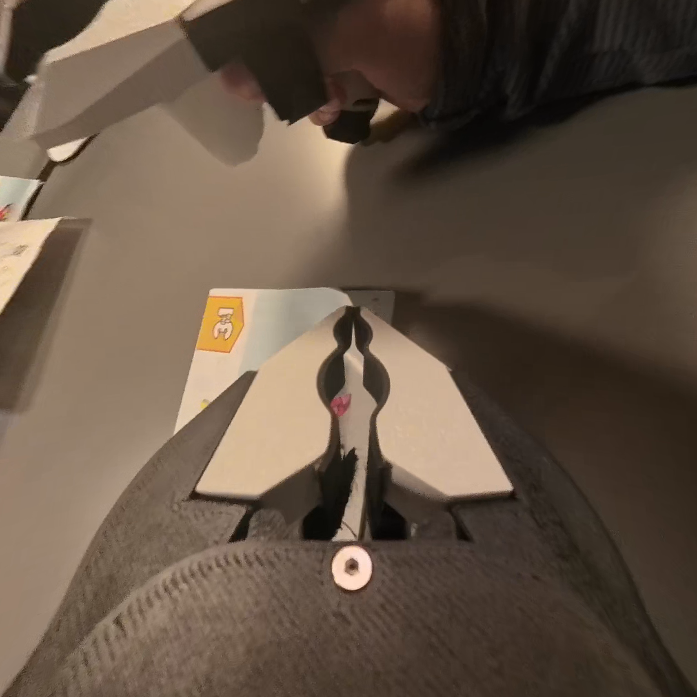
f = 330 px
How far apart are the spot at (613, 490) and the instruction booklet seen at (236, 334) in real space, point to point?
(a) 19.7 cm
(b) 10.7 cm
a
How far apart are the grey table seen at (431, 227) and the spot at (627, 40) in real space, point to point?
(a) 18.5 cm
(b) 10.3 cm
b
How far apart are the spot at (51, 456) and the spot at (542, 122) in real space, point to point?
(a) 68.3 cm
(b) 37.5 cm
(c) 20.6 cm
b
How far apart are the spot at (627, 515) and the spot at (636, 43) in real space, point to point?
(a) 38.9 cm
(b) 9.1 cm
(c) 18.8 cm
c
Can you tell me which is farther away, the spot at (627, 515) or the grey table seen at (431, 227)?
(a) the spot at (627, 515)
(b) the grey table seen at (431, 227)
b
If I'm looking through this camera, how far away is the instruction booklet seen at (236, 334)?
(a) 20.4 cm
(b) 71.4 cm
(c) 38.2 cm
a
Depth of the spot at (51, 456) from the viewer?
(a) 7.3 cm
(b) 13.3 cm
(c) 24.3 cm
c
